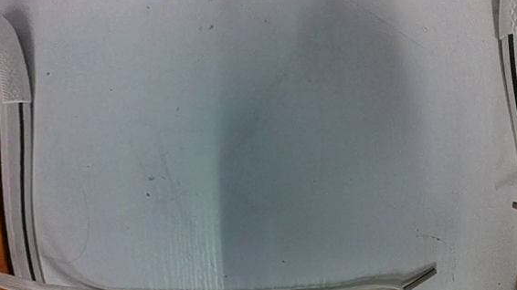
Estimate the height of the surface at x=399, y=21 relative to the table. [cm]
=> Approx. 0.0 cm
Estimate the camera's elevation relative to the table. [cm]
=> Approx. 13.2 cm
